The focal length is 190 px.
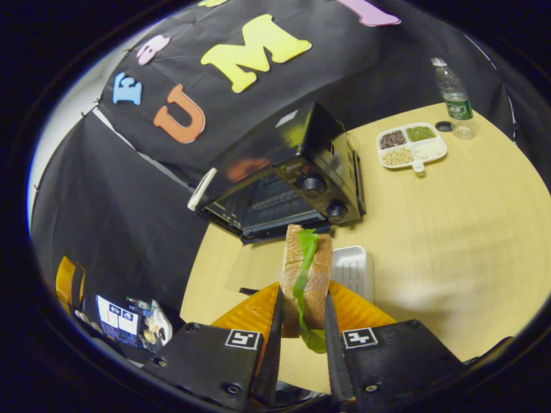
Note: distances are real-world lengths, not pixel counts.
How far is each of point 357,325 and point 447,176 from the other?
322 millimetres

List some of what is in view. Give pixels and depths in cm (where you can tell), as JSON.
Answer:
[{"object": "wire rack", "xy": [275, 203]}, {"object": "oven", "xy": [286, 178]}, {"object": "knobs", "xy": [313, 184], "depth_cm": 23.4}]

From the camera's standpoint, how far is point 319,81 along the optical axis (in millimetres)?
424

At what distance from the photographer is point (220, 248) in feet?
2.111

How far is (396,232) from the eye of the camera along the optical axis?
9.55 inches

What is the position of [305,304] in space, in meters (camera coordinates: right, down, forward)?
(0.018, 0.074, 0.105)

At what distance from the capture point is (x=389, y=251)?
0.769 feet

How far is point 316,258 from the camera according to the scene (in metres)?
0.122

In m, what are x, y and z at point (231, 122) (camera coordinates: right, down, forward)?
(-0.186, -0.380, 0.653)

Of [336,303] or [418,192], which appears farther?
[418,192]

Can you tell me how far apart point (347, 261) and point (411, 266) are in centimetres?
10.2

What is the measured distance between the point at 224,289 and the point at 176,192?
70.0 cm

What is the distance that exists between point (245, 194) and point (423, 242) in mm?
452

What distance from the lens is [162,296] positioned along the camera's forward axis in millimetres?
917

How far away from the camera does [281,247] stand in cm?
40.8

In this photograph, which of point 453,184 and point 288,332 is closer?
point 288,332

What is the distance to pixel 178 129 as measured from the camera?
0.720 m
